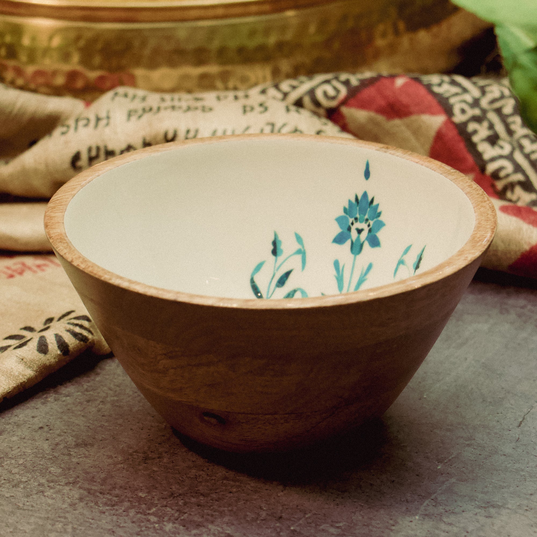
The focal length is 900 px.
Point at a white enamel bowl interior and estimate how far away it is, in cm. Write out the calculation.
Location: (257, 201)
Edges: (64, 220), (473, 214)
Span in the image = sqrt((473 - 64)**2 + (220 - 214)**2) = 409 px
True span ~ 25.9 cm
Distance = focal length * true span / span in the image = 900 * 25.9 / 409 = 57.0 cm
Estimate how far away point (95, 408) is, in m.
0.529
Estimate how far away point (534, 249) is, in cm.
65.5
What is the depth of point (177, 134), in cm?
73.2
